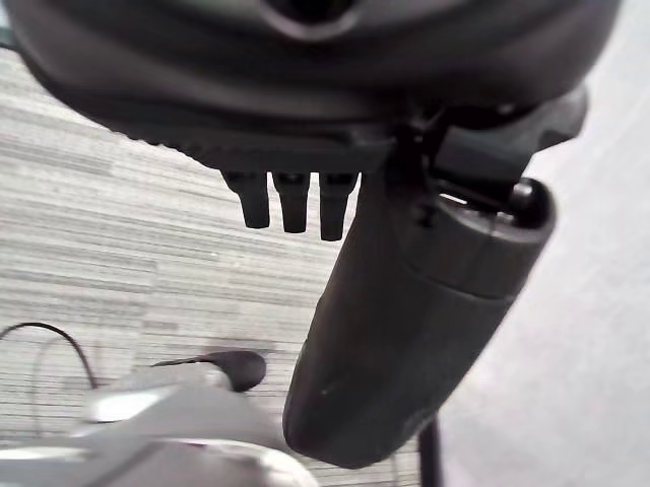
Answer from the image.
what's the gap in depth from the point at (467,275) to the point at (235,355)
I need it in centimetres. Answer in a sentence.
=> The depth of the point at (235,355) exceeds that of the point at (467,275) by 50.0 cm.
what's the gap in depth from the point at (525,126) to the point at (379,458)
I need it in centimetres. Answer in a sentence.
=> The depth of the point at (379,458) exceeds that of the point at (525,126) by 4.1 cm.
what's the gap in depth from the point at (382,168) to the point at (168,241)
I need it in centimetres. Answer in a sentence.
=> The depth of the point at (168,241) exceeds that of the point at (382,168) by 54.1 cm.
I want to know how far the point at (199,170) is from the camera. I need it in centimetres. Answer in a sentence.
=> The distance between the camera and the point at (199,170) comes out to 67.0 cm.
